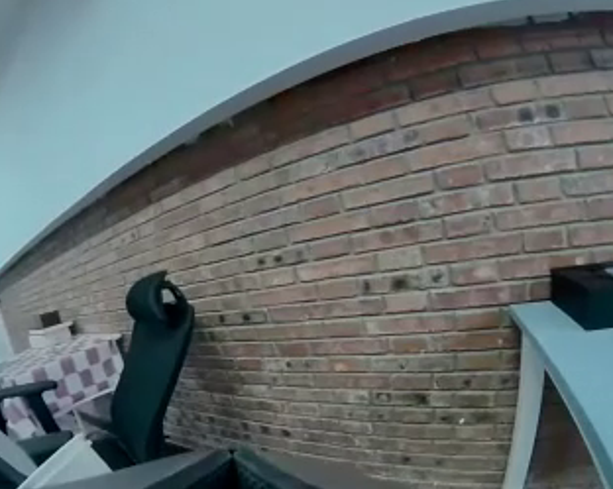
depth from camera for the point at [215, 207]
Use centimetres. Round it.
99
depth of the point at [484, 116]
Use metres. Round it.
0.70
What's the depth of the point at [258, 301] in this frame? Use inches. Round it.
38
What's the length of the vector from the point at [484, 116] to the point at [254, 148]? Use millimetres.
629
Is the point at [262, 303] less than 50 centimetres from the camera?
No.
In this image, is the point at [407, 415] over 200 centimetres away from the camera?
No.
